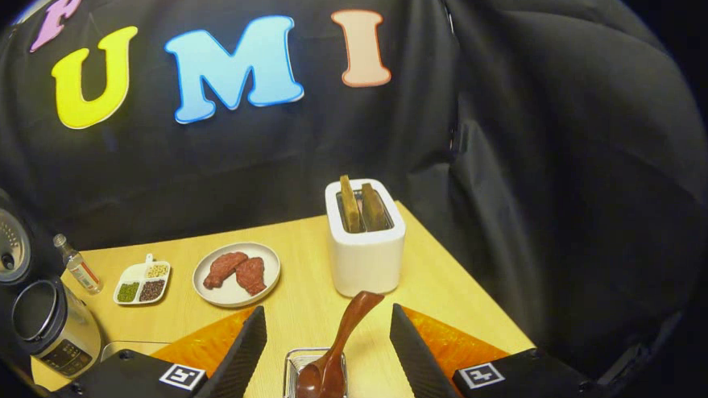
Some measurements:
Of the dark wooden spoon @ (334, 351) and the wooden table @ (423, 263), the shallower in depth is the dark wooden spoon.
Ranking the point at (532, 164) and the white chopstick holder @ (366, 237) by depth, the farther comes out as the point at (532, 164).
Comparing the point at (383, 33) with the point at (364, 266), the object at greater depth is the point at (383, 33).
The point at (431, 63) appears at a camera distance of 75.2 cm.
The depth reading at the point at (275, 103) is 63.3 cm.
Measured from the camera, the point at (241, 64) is 54.3 cm away.
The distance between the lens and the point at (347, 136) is 76.5 cm.
